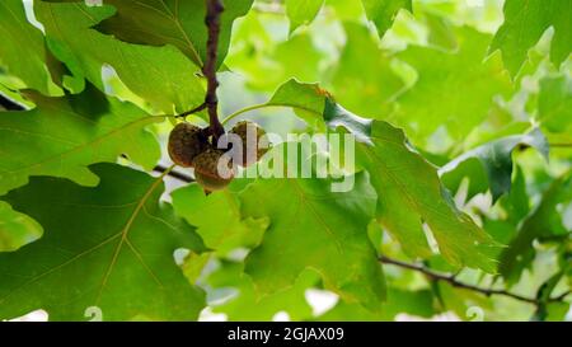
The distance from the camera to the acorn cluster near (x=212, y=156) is 44.5 centimeters.
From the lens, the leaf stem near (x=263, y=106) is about 45.7 centimeters away.
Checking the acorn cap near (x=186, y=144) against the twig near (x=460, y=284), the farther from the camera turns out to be the twig.
